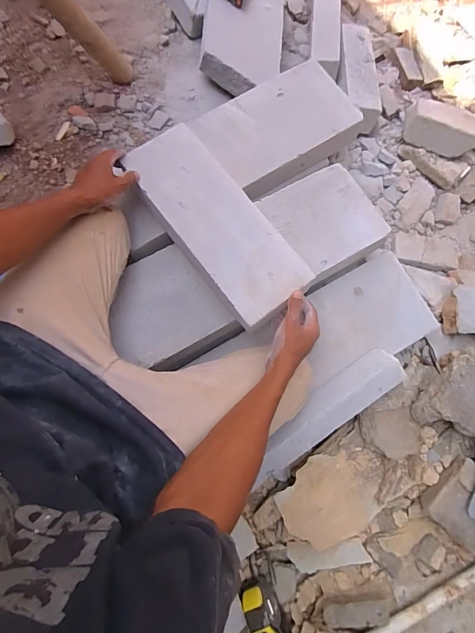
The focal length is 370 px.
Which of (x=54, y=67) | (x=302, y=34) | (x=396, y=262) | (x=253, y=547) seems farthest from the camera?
(x=302, y=34)

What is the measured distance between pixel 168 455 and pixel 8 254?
32.7cm

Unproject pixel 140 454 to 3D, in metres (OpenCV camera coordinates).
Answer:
(-0.124, 0.178, 0.472)

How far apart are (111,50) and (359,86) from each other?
0.623 m

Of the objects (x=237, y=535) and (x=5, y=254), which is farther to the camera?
(x=237, y=535)

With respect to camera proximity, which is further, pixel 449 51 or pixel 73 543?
pixel 449 51

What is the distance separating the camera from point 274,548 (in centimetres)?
74.7

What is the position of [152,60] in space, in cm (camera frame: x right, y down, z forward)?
(-24.3, -73.1, 104.8)

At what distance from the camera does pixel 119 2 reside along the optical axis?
1.108m

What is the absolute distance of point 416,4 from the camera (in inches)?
48.39

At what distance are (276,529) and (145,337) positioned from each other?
485 mm

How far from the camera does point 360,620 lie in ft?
2.070

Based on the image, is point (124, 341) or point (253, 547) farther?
point (253, 547)

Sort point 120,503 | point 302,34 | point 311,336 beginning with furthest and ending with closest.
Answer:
1. point 302,34
2. point 311,336
3. point 120,503

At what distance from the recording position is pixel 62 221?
540mm

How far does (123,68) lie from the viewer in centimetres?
98.0

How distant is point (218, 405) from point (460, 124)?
937 millimetres

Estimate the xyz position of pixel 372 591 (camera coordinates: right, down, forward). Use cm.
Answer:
(24.9, 50.7, 67.7)

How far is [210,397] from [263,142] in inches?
22.45

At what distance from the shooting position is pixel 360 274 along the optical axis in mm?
806

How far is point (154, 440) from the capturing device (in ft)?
1.562

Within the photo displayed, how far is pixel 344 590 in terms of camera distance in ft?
2.241

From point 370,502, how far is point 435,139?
89.3cm
